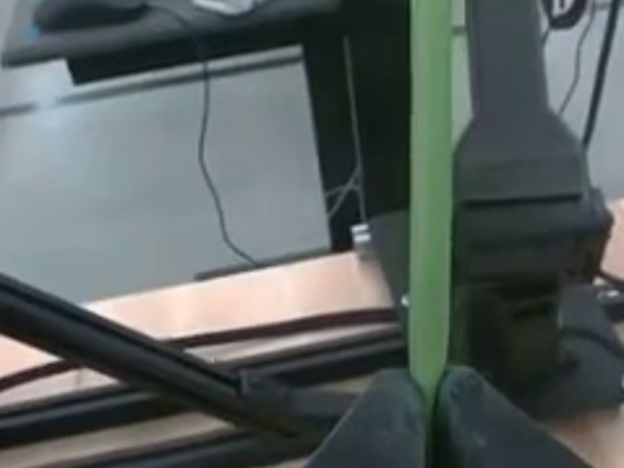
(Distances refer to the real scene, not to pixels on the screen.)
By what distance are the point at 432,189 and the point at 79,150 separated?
8.357 feet

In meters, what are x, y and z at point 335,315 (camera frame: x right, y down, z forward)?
(0.017, 0.056, 0.578)

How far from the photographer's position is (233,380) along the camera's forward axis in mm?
465

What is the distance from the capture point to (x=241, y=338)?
57.2 centimetres

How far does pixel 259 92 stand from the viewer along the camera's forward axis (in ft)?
8.792

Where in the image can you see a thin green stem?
(424,92)

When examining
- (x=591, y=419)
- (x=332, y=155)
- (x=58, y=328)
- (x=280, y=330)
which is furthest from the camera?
(x=332, y=155)

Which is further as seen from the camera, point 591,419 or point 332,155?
point 332,155

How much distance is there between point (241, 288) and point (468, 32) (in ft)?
0.873

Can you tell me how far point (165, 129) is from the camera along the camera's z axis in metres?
2.574

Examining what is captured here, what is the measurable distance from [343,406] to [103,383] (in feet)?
0.529

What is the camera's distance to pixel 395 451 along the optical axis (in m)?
0.079

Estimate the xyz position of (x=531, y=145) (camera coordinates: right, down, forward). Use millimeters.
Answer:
(113, -45, 431)

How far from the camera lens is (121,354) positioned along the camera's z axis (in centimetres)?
43.3

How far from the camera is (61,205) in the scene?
7.611ft

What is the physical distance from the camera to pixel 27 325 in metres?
0.411

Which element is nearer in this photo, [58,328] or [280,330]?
[58,328]

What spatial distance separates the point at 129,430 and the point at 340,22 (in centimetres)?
52.6
